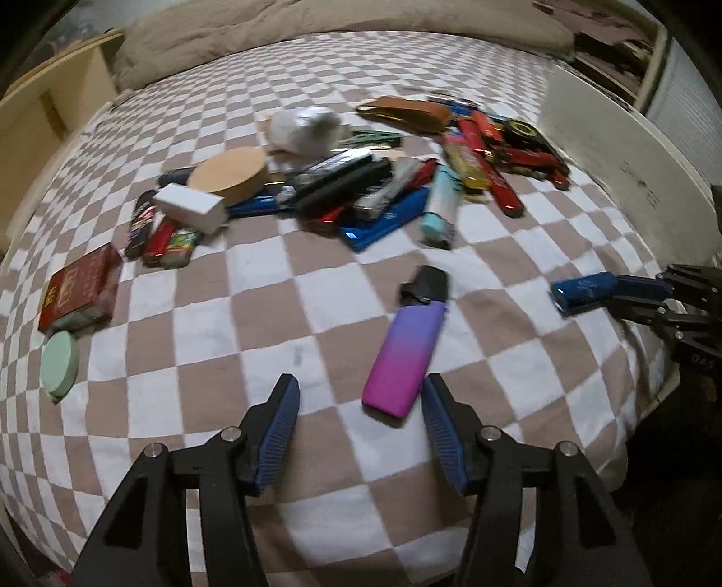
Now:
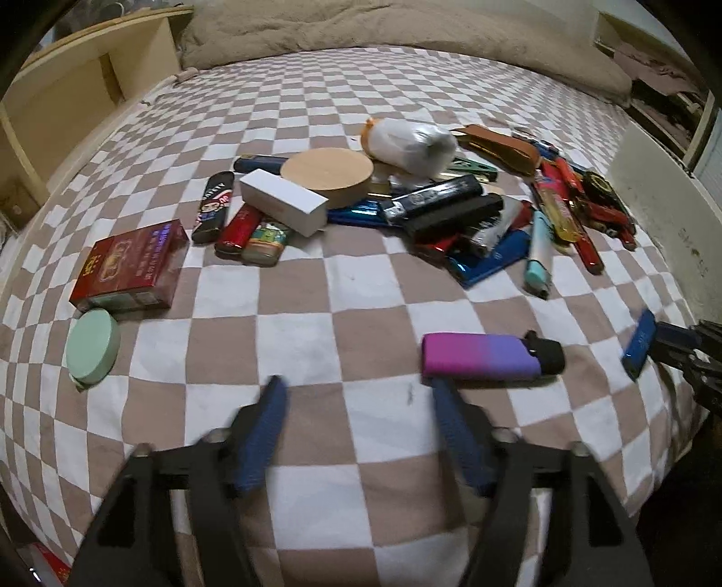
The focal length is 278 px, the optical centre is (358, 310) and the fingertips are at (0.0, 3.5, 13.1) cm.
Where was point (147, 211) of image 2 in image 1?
[91, 239]
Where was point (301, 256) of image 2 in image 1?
[207, 252]
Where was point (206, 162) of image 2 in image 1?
[137, 184]
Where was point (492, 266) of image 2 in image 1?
[387, 226]
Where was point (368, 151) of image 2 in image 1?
[272, 143]
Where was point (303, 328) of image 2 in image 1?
[208, 313]
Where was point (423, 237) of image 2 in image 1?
[310, 213]
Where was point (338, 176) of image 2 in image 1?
[234, 174]
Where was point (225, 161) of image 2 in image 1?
[151, 180]
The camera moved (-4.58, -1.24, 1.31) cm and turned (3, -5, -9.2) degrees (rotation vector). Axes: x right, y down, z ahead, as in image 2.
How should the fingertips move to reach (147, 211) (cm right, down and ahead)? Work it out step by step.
In image 1: (91, 239)
Lens distortion: too large to triangulate
Depth by eye ≈ 18.5 cm
Right of the camera ≈ -19.0 cm
Down from the camera ≈ -8.9 cm
Offset = (right, down, depth) − fingertips = (-19.0, -8.9, 18.5) − (0.0, 3.5, 13.1) = (-19.0, -12.4, 5.4) cm
Would the fingertips close on that exact spot? no
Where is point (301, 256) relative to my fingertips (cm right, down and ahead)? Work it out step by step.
In image 1: (207, 252)
Lens distortion: too large to triangulate
Depth by eye ≈ 16.3 cm
Right of the camera = (x − centre x) × depth / focal length = (301 − 358) × 16.3 / 278 = -3.3 cm
Down from the camera = (y − centre y) × depth / focal length = (256 − 310) × 16.3 / 278 = -3.2 cm
Offset = (right, down, depth) − fingertips = (-3.3, -3.2, 16.3) − (0.0, 3.5, 13.1) = (-3.3, -6.7, 3.2) cm
Would the fingertips close on that exact spot? no
